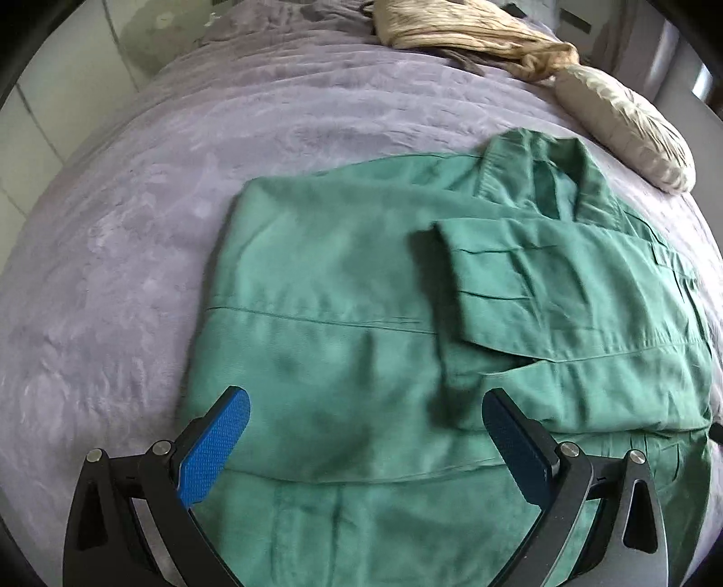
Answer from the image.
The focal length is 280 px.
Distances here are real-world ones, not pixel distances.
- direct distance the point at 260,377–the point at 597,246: 26.5 cm
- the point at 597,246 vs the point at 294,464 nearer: The point at 294,464
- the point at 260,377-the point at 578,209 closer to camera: The point at 260,377
